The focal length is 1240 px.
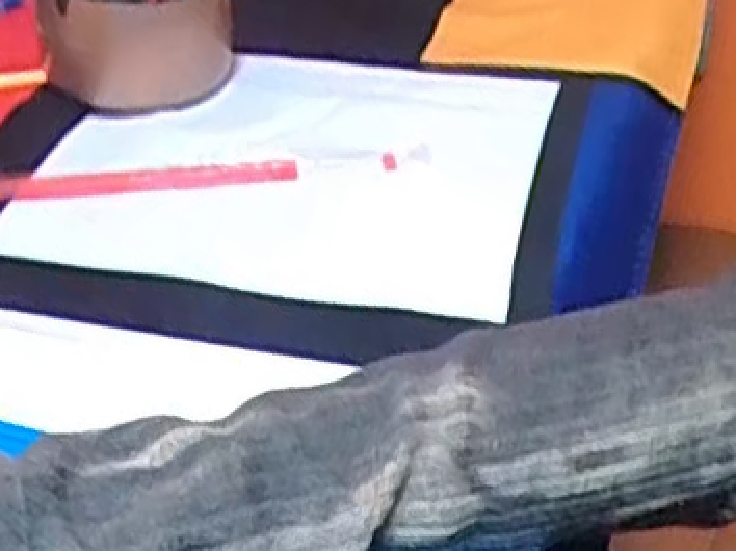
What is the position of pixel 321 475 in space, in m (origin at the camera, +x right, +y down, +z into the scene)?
(-0.011, 0.046, 0.282)

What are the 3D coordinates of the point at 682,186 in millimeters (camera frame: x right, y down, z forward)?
(257, -73, 1024)

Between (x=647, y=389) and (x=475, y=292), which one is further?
(x=475, y=292)

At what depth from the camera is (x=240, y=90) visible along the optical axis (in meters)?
0.58

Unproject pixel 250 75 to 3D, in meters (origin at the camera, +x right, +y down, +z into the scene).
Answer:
(-0.055, -0.093, 0.584)

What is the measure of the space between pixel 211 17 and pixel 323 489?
0.34 m

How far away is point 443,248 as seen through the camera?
20.55 inches

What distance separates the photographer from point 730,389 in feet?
1.11

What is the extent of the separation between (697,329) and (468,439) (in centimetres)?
8.5

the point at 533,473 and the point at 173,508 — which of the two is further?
the point at 533,473

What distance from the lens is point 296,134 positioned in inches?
21.57

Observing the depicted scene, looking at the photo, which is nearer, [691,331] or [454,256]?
[691,331]

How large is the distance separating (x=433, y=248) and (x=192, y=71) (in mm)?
142

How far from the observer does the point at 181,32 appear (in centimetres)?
55.4

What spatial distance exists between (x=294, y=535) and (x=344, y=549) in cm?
1.2

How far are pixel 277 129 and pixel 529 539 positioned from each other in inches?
11.24

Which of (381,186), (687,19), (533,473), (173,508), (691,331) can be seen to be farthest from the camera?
(687,19)

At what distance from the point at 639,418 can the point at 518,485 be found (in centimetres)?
4.1

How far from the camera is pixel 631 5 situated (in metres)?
0.67

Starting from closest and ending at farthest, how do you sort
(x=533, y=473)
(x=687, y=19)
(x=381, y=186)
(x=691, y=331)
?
(x=533, y=473) < (x=691, y=331) < (x=381, y=186) < (x=687, y=19)

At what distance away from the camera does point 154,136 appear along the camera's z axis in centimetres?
55.2

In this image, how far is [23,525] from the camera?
9.57 inches

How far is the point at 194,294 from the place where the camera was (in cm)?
43.3
